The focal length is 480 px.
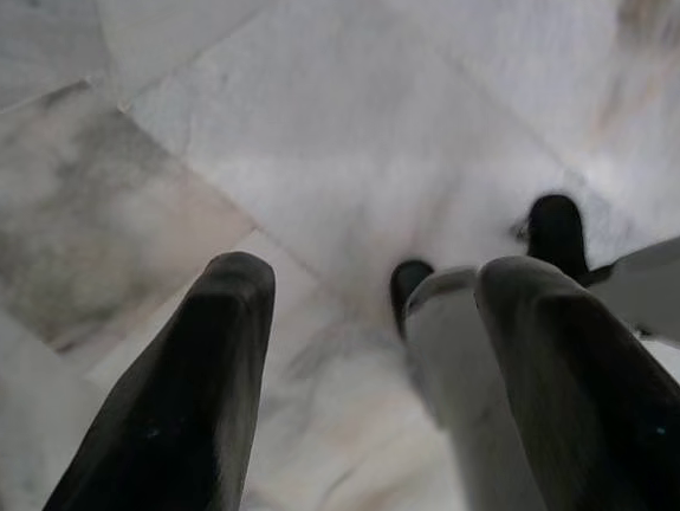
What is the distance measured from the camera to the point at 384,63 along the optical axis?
0.593 m

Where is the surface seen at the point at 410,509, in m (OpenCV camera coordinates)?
(0.096, 0.339, 0.649)

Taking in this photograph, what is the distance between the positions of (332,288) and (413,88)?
270 mm

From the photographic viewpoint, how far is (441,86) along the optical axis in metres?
0.595

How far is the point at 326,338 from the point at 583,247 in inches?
12.75

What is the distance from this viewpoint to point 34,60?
599 mm

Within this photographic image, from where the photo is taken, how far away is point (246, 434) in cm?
8.0

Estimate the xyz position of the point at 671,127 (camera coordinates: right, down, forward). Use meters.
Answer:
(0.419, -0.162, 0.595)

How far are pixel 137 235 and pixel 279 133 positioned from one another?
224 mm

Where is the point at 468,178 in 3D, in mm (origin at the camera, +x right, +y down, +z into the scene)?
(164, -98, 606)

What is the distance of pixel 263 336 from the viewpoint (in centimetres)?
9.0

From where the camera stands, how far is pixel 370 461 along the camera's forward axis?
0.642 m

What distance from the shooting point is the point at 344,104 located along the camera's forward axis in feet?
1.966

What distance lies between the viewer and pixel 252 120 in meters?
0.603

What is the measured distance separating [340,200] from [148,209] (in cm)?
24.4

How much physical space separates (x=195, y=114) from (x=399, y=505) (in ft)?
1.884

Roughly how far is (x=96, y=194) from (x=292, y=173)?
252mm

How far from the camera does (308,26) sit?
590 mm
